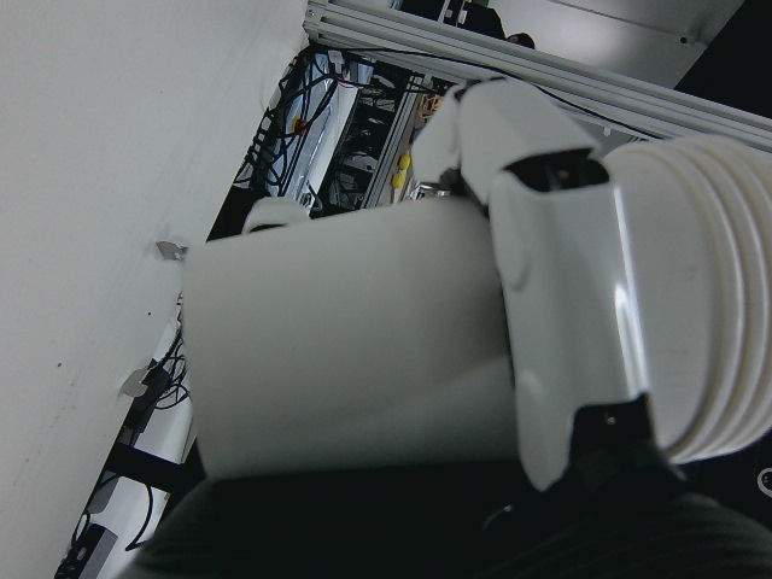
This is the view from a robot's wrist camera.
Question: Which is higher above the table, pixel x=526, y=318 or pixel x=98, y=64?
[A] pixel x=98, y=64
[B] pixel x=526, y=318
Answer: [B] pixel x=526, y=318

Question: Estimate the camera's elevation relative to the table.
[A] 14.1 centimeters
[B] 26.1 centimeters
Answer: [B] 26.1 centimeters

